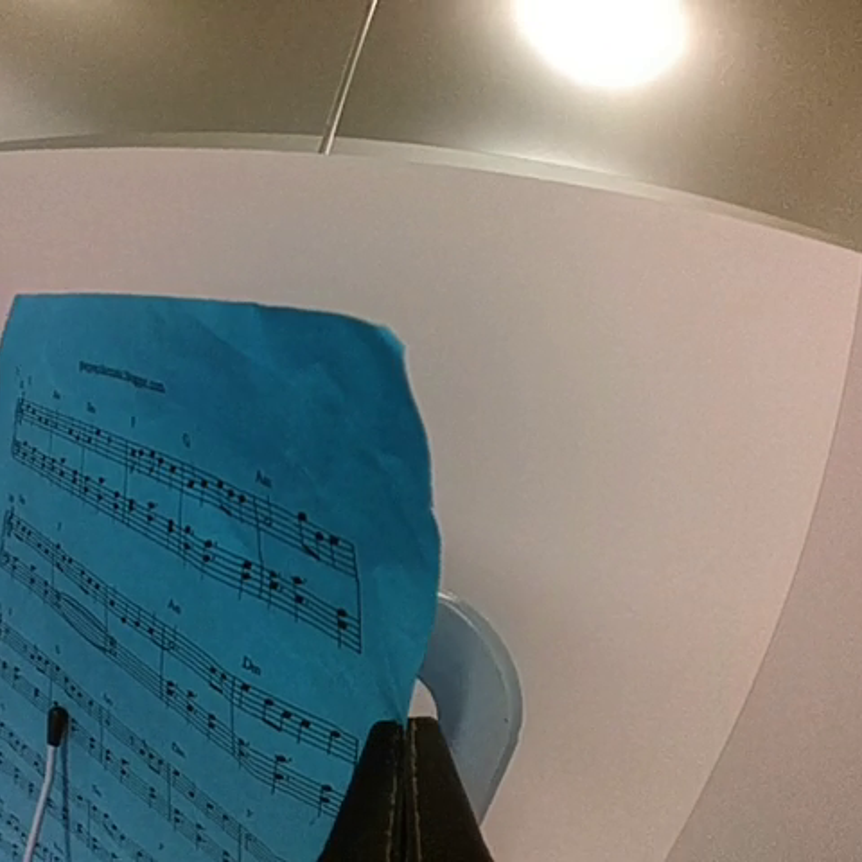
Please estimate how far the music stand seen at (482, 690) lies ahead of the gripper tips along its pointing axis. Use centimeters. around 2.5 cm
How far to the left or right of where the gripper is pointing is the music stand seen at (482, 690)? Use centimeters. right by 1.6 cm
